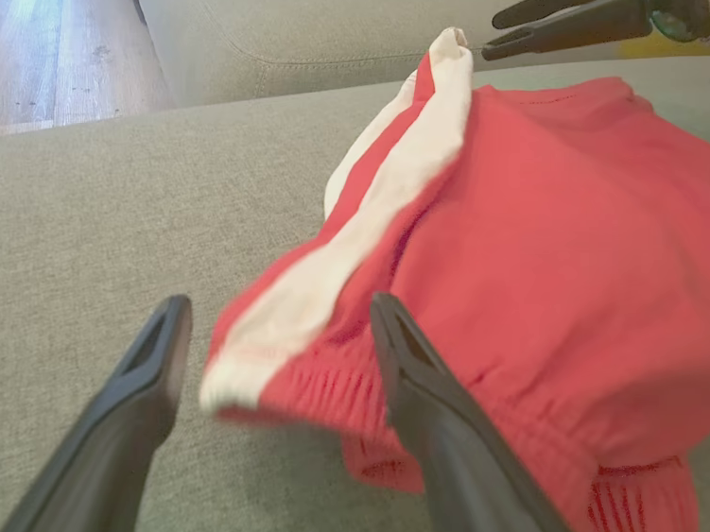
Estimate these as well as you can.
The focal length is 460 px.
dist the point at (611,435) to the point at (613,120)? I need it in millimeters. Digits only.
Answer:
218
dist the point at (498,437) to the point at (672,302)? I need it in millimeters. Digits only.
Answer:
75
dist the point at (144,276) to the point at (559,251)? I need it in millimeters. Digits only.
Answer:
144
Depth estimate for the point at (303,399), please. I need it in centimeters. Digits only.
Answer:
10.8
